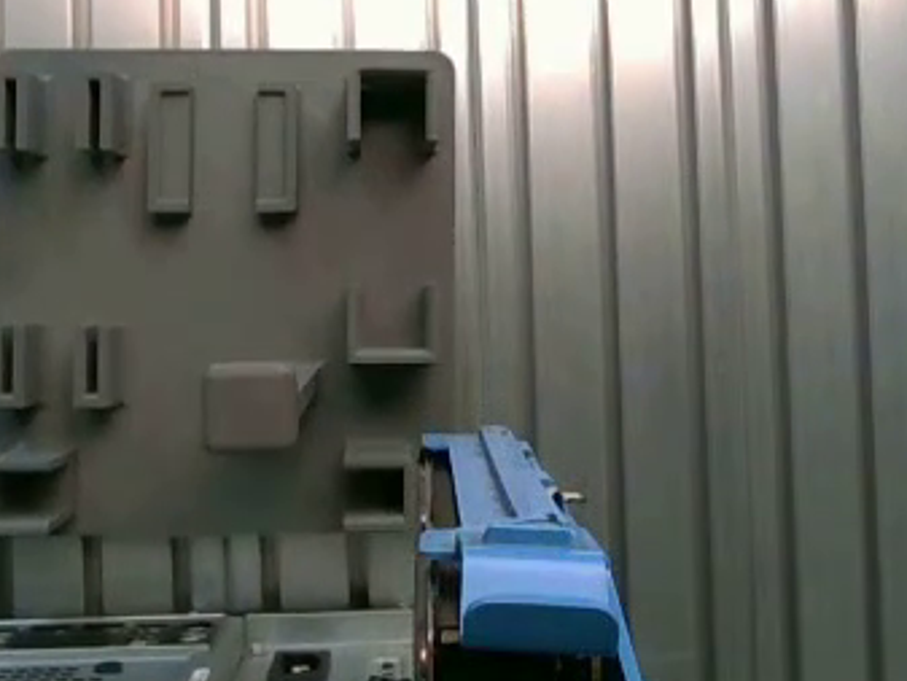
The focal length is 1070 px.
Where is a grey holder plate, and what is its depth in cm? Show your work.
Position in the image: (222, 224)
Edge pixels: (219, 532), (222, 55)
Size in pixels = sqrt((222 - 219)^2 + (532 - 55)^2) = 477 px
Physical size ≈ 21.2 cm
Depth = focal length * physical size / size in pixels = 1070 * 21.2 / 477 = 47.6 cm
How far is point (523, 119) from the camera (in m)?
0.496
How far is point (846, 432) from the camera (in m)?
0.498
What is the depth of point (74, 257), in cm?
47.1
